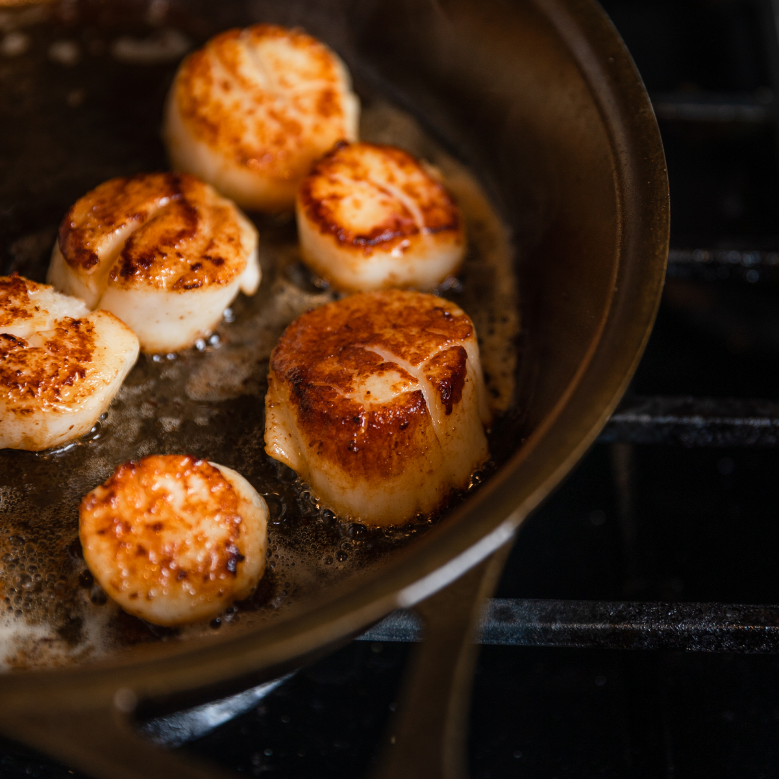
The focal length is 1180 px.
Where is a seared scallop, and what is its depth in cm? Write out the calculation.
Position in the image: (379, 405)
Opposite edges: (377, 293), (382, 524)
Size in pixels = √((382 - 377)² + (524 - 293)²) = 231 px
Actual size ≈ 4.4 cm
Depth = focal length · actual size / size in pixels = 1180 · 4.4 / 231 = 22.5 cm
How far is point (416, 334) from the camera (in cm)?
23.2
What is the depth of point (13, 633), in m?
0.211
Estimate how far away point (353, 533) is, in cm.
22.4
